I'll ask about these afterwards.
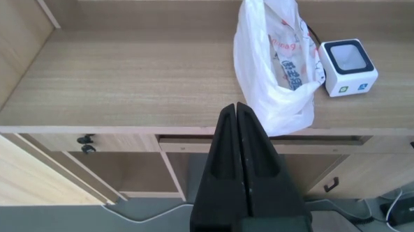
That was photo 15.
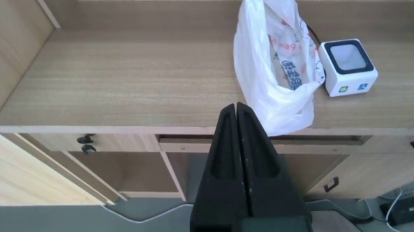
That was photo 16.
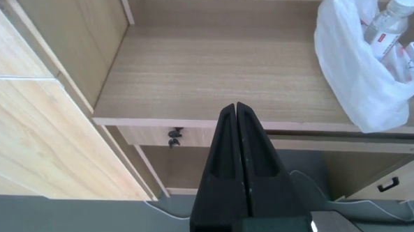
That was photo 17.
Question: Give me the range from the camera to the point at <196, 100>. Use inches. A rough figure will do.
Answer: ~19 inches.

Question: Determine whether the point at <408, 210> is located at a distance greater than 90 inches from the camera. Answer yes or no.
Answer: No.

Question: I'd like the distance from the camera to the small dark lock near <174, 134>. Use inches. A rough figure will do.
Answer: ~20 inches.

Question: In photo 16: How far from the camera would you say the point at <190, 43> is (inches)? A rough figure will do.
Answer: ~24 inches.

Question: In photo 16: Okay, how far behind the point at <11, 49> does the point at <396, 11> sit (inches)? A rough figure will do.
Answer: ~7 inches.

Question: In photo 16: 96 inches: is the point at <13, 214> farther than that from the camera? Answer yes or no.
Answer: No.

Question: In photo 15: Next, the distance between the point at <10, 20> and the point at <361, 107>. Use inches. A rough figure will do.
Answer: ~31 inches.

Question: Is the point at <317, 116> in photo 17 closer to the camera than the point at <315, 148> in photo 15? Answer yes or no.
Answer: Yes.

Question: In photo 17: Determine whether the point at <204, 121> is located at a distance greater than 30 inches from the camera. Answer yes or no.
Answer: No.

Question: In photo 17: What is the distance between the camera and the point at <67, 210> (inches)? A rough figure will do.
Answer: ~41 inches.

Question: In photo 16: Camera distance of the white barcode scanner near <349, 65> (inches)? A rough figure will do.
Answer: ~19 inches.

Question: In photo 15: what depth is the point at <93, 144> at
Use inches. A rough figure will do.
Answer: ~21 inches.

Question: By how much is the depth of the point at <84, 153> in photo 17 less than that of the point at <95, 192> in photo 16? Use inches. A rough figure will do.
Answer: 10 inches.

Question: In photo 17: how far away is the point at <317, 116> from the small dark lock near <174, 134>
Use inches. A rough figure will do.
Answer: ~12 inches.

